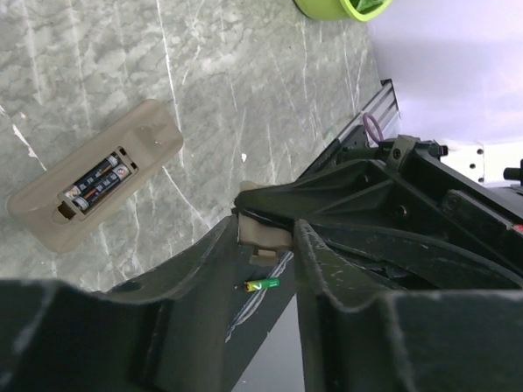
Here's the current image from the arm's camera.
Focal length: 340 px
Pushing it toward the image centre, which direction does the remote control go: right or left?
Right.
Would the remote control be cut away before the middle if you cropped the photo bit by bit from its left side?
Yes.
